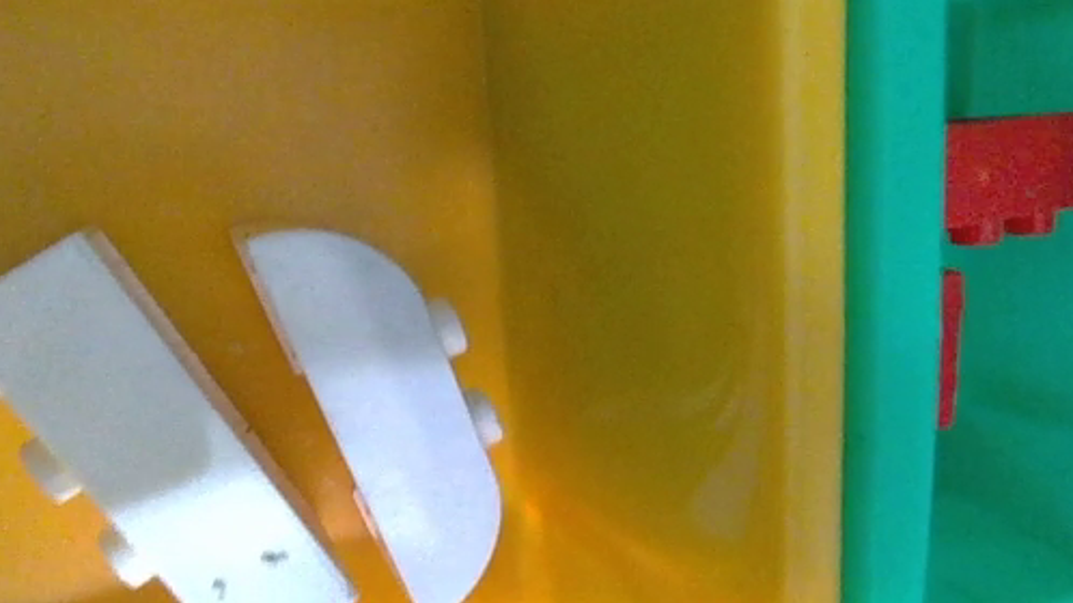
- gripper aperture needed for the white lego located at <358, 330>? A rough figure will do.
- 19 millimetres.
- From end to end, how long is the white lego located at <358, 330>? A rough figure will do.
- 56 millimetres.
- Guess how far the red lego located at <1013, 169> is from the lens. A rough figure will do.
- 158 millimetres.
